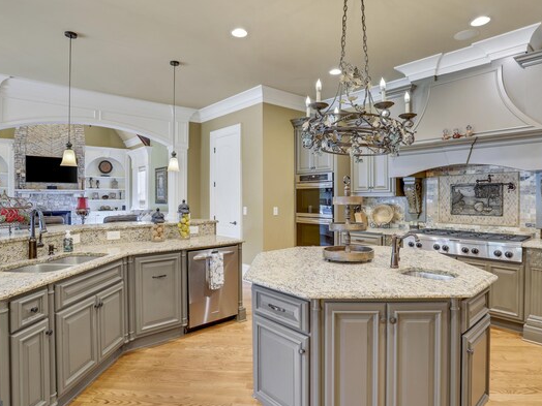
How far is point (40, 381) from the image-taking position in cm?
198

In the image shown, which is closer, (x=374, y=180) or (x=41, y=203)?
(x=374, y=180)

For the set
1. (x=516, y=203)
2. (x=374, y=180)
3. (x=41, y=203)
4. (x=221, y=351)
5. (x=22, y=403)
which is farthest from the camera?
(x=41, y=203)

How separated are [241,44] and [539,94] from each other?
300cm

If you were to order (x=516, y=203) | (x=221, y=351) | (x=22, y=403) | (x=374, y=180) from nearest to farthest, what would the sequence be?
(x=22, y=403), (x=221, y=351), (x=516, y=203), (x=374, y=180)

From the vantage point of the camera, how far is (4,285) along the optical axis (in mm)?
1874

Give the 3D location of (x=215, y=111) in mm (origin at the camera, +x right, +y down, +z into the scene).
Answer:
(-986, -1638, 5939)

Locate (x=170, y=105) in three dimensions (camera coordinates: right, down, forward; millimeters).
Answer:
(-1811, -1745, 5981)

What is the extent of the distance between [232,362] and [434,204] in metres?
3.25

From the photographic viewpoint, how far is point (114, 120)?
5.45 m

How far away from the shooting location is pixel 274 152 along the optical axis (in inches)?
204

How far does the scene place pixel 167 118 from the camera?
6036 mm

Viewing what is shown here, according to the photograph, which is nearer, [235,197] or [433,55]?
[433,55]

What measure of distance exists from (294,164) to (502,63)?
2941mm

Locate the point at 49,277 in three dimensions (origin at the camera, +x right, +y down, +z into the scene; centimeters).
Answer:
(-137, 46, 205)

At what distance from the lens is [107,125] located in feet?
17.8

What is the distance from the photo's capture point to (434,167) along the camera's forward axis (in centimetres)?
400

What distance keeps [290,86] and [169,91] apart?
1892mm

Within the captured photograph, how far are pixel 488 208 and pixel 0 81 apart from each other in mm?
6430

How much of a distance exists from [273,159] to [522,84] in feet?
10.2

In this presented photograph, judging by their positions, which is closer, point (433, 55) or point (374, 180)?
point (433, 55)

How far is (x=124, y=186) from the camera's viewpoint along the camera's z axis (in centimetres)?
1063

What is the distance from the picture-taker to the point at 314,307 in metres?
1.76
